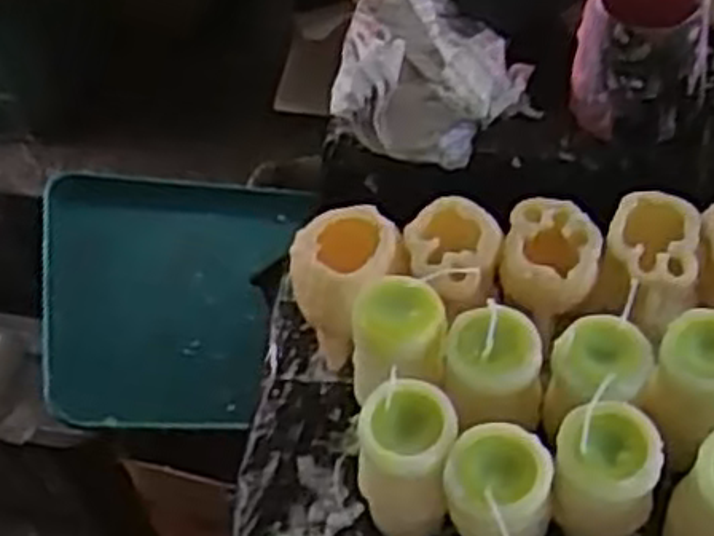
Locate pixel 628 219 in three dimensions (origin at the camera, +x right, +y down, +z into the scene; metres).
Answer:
(0.168, -0.030, 0.665)

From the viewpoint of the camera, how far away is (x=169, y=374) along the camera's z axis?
1.254 m

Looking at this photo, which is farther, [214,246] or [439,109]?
[214,246]

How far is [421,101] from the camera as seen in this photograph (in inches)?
32.86

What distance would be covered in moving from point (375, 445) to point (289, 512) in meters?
0.121

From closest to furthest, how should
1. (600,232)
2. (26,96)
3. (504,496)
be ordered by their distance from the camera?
1. (504,496)
2. (600,232)
3. (26,96)

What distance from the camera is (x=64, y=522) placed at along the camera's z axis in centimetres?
146.0

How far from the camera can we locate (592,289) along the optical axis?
0.664m

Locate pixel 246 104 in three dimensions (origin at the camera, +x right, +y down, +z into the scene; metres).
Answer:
(-0.197, -0.292, 1.968)

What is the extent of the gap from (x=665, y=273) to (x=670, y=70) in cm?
18.6

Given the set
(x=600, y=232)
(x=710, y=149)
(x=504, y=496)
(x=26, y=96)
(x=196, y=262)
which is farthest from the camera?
(x=26, y=96)

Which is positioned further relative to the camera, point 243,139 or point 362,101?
point 243,139

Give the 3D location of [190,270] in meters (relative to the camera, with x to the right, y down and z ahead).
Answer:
(-0.201, 0.003, 1.323)

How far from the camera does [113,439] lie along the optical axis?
3.857 ft

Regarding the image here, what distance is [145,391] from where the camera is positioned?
1.214m

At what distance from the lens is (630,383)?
1.837ft

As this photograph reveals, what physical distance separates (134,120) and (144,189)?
59.9 centimetres

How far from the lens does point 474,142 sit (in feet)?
2.718

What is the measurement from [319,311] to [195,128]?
4.537ft

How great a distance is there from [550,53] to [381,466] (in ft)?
1.296

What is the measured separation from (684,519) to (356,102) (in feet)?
1.340

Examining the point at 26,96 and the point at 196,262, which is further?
the point at 26,96

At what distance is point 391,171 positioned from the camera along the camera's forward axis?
853 mm
